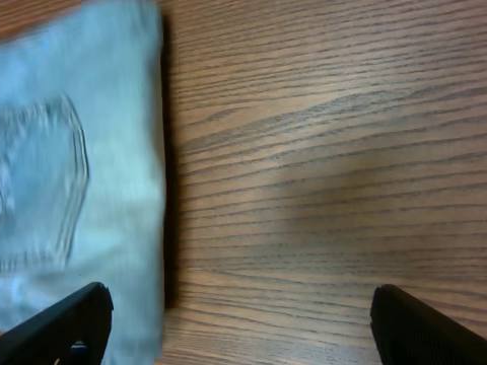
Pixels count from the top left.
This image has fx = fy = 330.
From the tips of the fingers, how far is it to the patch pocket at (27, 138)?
roughly 25.8 cm
